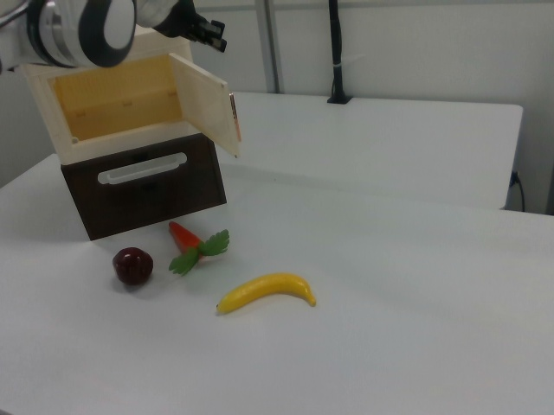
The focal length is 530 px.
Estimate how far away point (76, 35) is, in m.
0.66
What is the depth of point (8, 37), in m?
0.69
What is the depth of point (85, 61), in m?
0.69
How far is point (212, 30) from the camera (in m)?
0.85
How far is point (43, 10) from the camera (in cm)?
68.8
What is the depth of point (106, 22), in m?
0.66
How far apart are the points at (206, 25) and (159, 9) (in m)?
0.10
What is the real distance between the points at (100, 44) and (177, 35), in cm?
18.5
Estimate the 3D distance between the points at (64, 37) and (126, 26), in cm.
8.0
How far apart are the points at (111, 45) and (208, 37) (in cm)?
25.1
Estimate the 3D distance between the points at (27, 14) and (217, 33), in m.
0.28
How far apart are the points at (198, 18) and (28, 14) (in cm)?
25.1
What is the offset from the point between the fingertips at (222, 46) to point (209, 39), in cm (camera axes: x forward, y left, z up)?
-5.0, 1.6, -0.3
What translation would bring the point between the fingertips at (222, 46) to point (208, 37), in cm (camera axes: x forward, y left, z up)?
-6.0, 1.7, -0.4
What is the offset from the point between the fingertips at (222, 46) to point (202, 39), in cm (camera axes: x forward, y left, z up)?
-7.3, 2.6, -1.1
